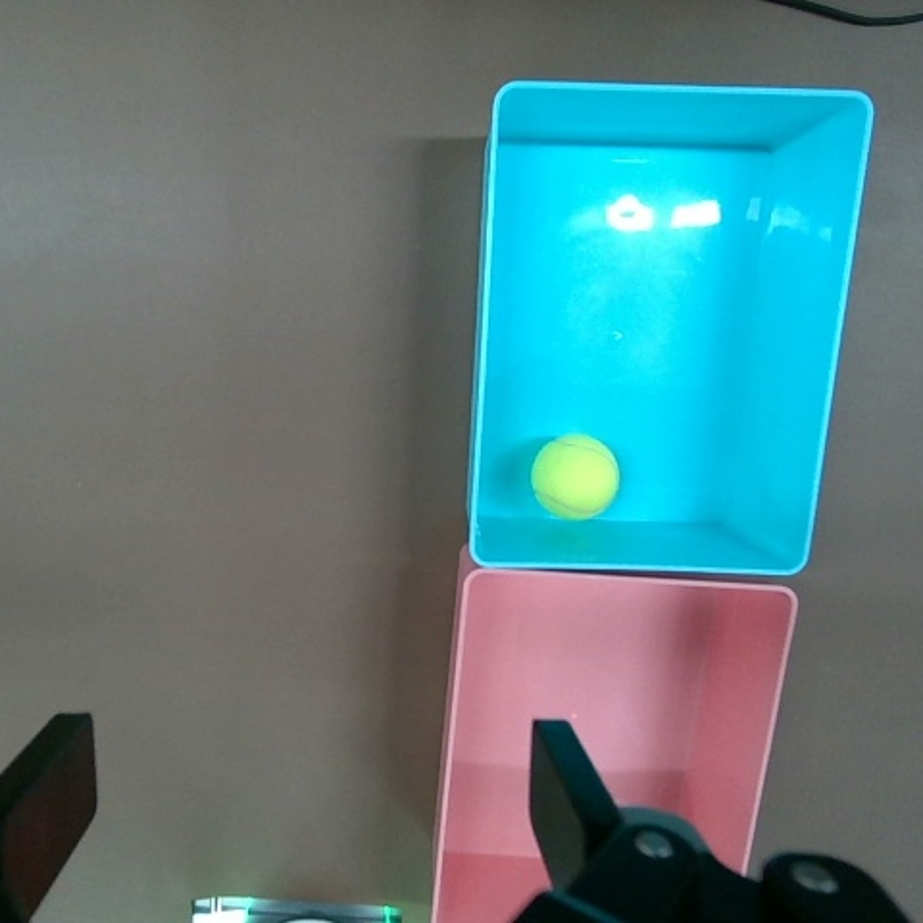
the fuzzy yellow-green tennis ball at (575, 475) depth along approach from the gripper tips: 39.1 cm
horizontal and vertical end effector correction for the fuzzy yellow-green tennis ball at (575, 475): right by 16.9 cm and up by 0.6 cm
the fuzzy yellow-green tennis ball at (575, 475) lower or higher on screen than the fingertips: higher
